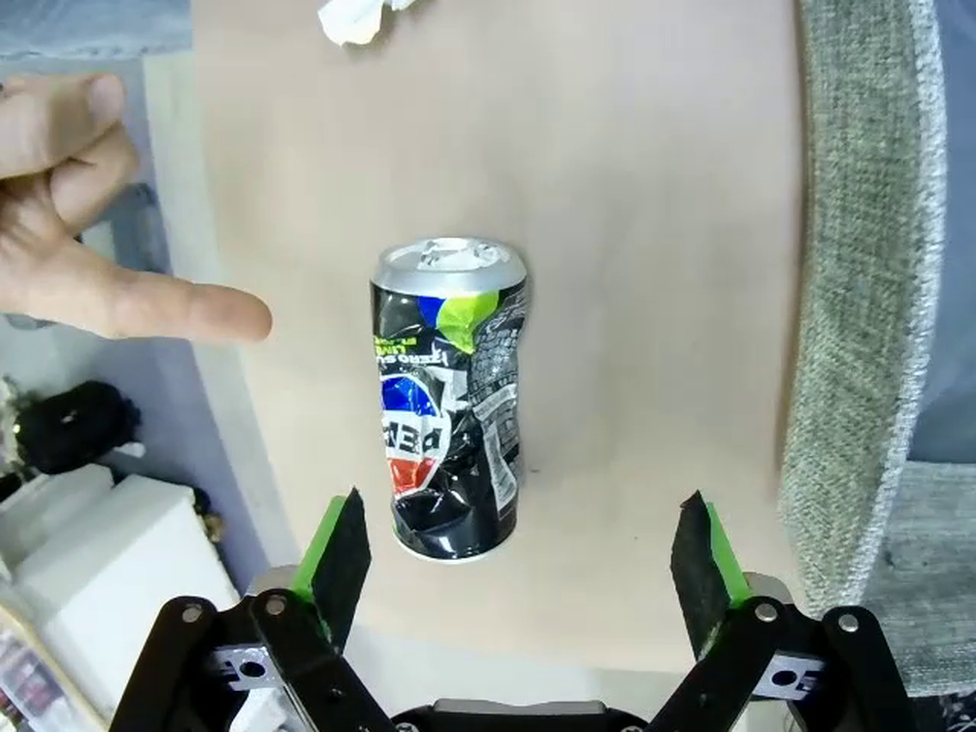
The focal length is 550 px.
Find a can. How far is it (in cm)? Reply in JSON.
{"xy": [447, 398], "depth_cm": 18.0}
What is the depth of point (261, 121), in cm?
20.4
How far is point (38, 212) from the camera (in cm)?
12.1
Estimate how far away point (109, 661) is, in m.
1.271
